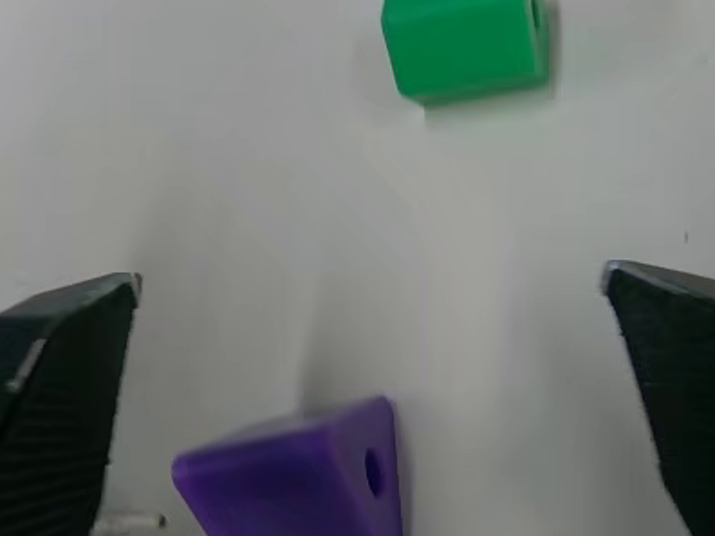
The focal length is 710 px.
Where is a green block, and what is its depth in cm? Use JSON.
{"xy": [466, 17], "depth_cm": 14.8}
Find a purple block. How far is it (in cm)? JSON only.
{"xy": [293, 497], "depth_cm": 11.2}
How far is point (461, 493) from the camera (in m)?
0.124
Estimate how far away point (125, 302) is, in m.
0.099
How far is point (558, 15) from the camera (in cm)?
17.1
